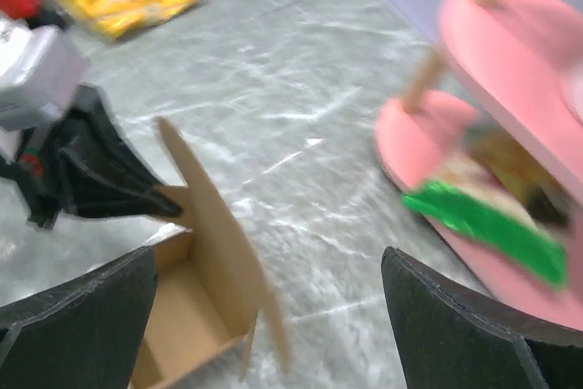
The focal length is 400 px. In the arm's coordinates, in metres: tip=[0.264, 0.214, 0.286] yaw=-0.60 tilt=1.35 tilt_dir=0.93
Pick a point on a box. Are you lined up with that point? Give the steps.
Box: at (212, 290)
Spot straight below the gripper: (236, 350)
Error right in the picture ~ -0.028 m
Error up in the picture ~ 0.053 m
Picture right, in the arm's axes = (cos(yaw), sin(yaw)) = (cos(-0.60), sin(-0.60)) = (0.825, -0.565)
Picture up, in the arm's axes = (-sin(yaw), cos(yaw)) = (0.565, 0.825)
Move = error right * picture right + error up * picture up = -0.028 * (0.825, -0.565) + 0.053 * (0.565, 0.825) = (0.007, 0.060) m
New position = tip + move = (0.264, 0.214) + (0.007, 0.060) = (0.271, 0.274) m
Distance to move = sqrt(0.007**2 + 0.060**2) = 0.060 m
Lined up (within 0.02 m)? 0.060 >= 0.02, so no
